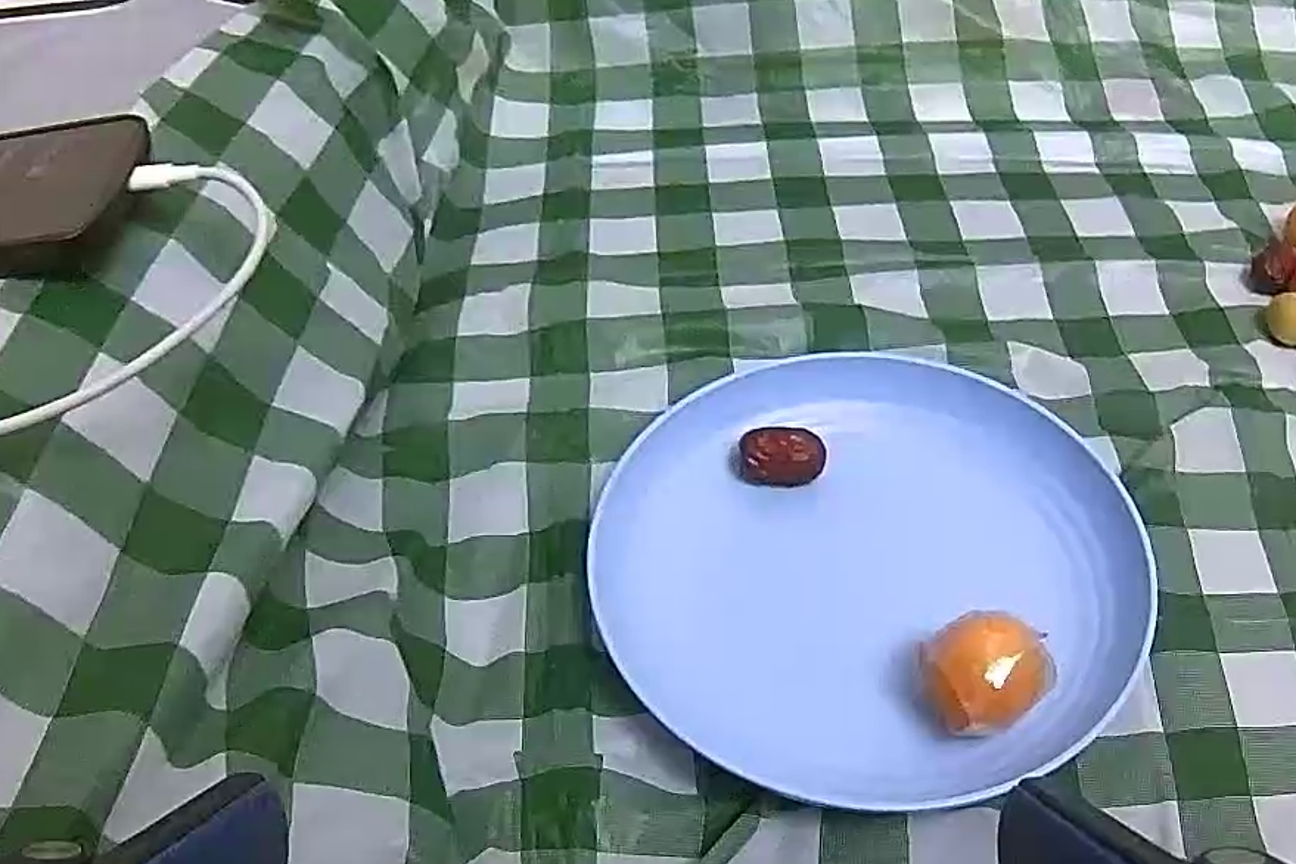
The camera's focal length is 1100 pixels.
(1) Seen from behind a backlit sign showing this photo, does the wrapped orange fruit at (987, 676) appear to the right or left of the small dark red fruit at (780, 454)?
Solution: Left
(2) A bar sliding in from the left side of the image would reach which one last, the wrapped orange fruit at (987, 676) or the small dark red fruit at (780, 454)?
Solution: The wrapped orange fruit
